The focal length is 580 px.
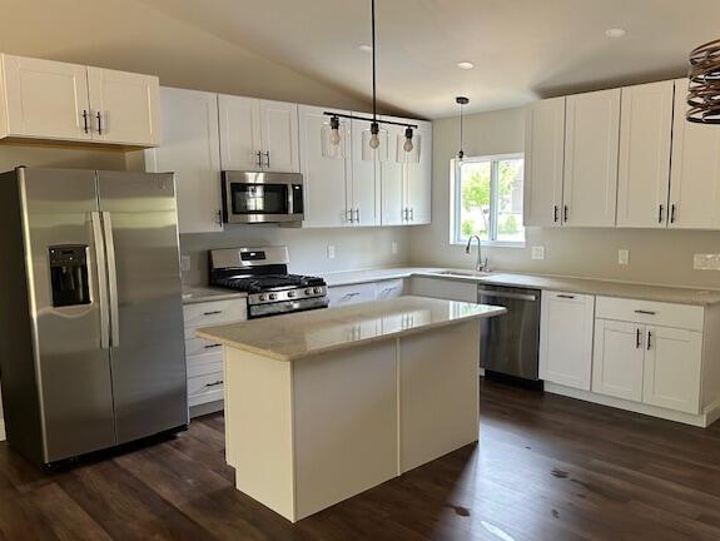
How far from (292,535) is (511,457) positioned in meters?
1.53

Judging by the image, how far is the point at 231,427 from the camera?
3.28 m

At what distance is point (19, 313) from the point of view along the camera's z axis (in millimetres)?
3615

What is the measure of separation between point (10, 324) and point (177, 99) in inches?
77.0

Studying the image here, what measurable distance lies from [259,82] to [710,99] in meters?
4.06

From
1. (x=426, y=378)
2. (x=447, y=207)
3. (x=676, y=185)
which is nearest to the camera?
(x=426, y=378)

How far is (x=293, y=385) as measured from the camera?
2.85 m

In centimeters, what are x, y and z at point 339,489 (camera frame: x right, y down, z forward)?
(-11, 118, 312)

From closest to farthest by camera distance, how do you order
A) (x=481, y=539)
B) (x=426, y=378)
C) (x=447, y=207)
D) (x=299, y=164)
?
(x=481, y=539)
(x=426, y=378)
(x=299, y=164)
(x=447, y=207)

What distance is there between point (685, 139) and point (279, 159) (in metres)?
3.18

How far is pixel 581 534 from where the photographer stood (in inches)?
108

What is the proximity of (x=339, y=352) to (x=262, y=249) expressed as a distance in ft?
8.19

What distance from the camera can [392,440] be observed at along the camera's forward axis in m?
3.37

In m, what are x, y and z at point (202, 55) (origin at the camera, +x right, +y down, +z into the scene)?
(-1.30, -1.77, 4.83)

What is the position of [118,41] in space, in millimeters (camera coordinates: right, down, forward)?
(-1790, -1692, 4361)

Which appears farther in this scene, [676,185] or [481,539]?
[676,185]

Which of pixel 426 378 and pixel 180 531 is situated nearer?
pixel 180 531

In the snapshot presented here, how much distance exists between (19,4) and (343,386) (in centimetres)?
332

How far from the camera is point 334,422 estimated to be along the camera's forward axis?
10.1 feet

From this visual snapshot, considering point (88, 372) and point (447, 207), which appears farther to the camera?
point (447, 207)

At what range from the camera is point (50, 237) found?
3.46 meters

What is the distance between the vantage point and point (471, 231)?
20.3ft

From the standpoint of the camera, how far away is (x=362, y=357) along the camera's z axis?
317cm
